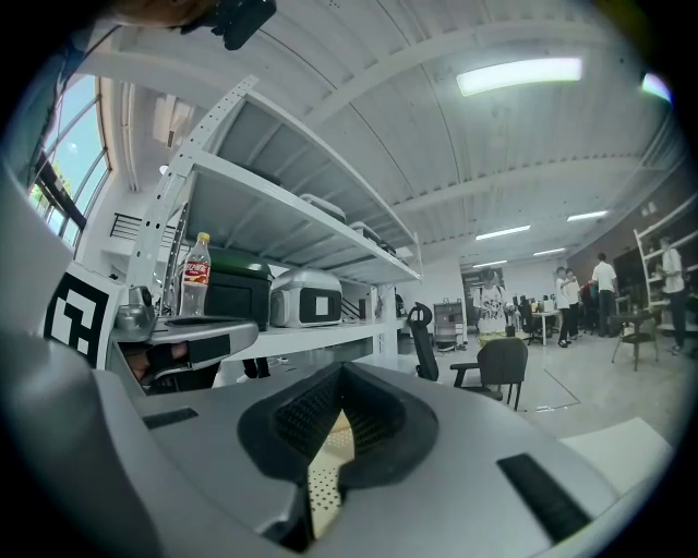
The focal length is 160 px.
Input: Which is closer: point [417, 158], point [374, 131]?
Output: Point [374, 131].
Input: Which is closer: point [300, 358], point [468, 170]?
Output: Point [468, 170].
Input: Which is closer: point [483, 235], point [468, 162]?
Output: Point [468, 162].
